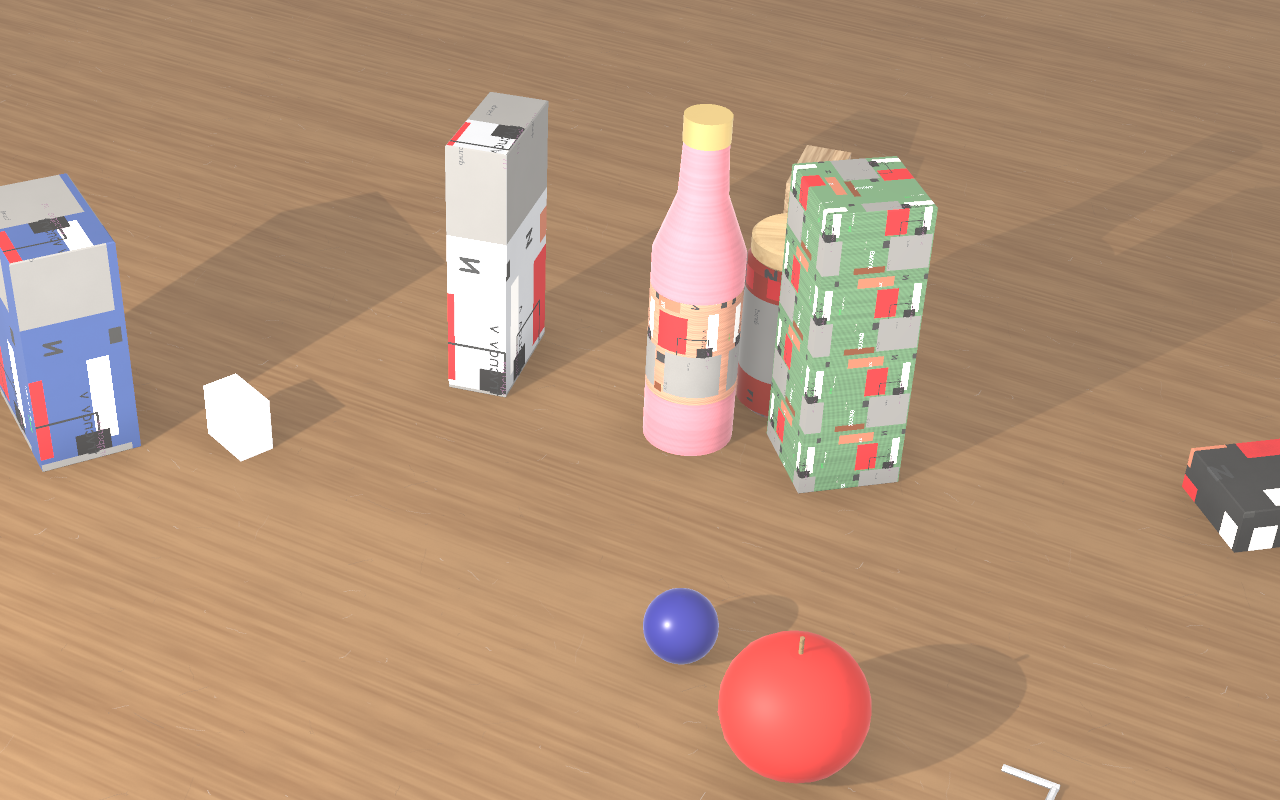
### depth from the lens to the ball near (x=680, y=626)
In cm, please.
104.7

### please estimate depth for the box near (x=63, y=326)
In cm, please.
115.4

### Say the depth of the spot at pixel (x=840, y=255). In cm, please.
112.0

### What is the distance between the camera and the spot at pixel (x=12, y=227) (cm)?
115.2

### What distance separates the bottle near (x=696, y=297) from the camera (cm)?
117.7

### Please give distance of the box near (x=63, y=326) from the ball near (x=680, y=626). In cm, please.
42.4

